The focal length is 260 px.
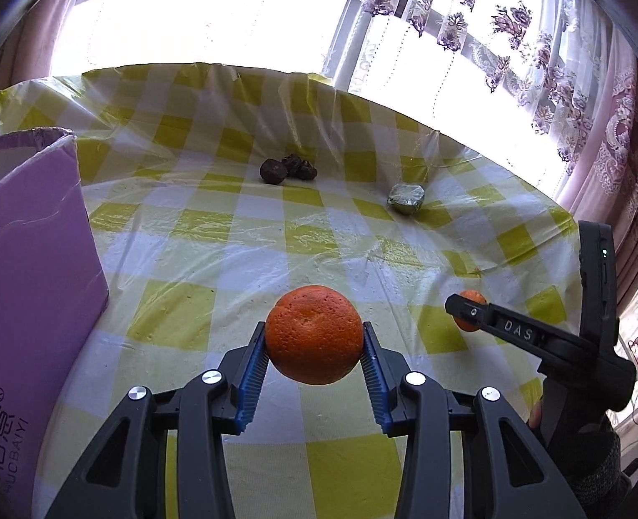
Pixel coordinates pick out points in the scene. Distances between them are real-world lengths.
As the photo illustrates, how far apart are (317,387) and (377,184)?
1.247 feet

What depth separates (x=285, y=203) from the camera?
1.063 ft

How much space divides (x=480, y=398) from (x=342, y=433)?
0.309 feet

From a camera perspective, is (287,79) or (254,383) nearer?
(254,383)

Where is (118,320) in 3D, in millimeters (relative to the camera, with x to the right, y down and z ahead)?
(-135, 40, 130)

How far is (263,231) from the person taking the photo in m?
0.259

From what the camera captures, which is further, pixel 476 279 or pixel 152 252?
pixel 476 279

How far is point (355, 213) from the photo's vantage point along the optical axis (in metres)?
0.359

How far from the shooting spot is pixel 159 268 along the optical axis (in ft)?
0.583

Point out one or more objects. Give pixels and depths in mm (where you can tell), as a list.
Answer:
- tall purple cardboard box [31, 290]
- yellow-and-white checked plastic tablecloth [214, 256]: 209 mm

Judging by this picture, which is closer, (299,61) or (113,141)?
(113,141)

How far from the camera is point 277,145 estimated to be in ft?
1.320

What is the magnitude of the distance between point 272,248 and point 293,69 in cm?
47.3

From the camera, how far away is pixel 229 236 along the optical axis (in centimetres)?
23.6

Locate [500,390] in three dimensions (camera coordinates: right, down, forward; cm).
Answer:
(17.2, 12.2, 17.4)

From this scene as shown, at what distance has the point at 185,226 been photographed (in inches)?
8.96

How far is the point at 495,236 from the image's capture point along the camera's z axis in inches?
13.22

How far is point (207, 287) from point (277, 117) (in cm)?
32.4
